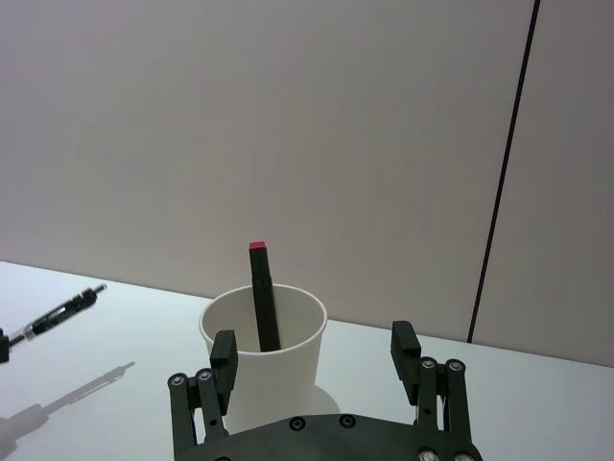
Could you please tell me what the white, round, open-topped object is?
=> It is a white cup.
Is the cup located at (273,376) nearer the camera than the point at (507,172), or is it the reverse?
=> The cup located at (273,376).
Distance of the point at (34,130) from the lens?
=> 486 mm.
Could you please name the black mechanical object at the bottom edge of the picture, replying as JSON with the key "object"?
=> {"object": "gripper"}
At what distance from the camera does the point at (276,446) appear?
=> 100 mm.
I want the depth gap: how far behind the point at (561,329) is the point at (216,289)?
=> 118 mm.
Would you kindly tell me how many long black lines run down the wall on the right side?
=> There is one long black line running down the wall.
